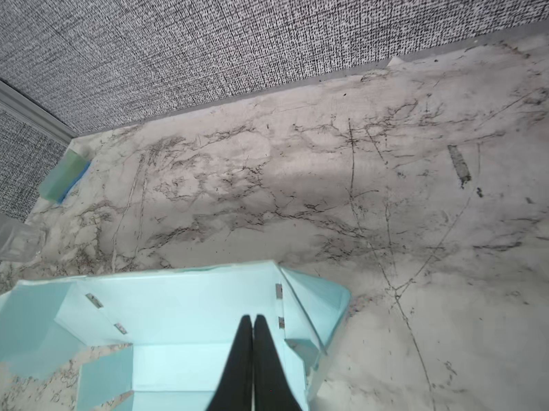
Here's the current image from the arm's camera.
**Question:** Which of the two, the spot at column 278, row 75 or the spot at column 493, row 309, is further from the camera?
**Answer:** The spot at column 278, row 75 is more distant.

**Question:** How much greater is the camera distance to the spot at column 85, row 109 than to the spot at column 466, row 351?
**Answer:** Estimated 34.5 centimetres.

**Question:** Is the spot at column 364, row 78 in front of the spot at column 38, row 103, as seen from the camera? Yes or no?
**Answer:** Yes

**Question:** The spot at column 170, row 159 closer than 90 centimetres to the lens? Yes or no?
**Answer:** Yes

**Question:** Between the spot at column 466, row 351 and the spot at column 278, row 75, what's the distance?
**Answer:** approx 39.2 centimetres

**Question:** I need the actual distance from the spot at column 170, row 159 to the spot at column 85, row 109, not the on-screen one.
**Answer:** Close to 35.1 centimetres.

